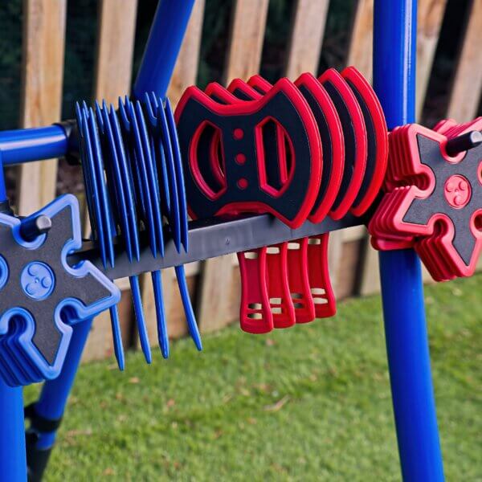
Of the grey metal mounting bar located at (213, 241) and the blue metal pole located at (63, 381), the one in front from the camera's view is the grey metal mounting bar.
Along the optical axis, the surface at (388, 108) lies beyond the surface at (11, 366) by 0.25 metres.
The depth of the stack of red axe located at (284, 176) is 1.24 metres.
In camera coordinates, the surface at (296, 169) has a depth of 1.22 metres.
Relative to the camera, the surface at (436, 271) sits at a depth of 1.35 metres.
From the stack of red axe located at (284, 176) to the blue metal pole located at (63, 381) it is 0.72 metres.
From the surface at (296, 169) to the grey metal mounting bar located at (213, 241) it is 0.12 metres.
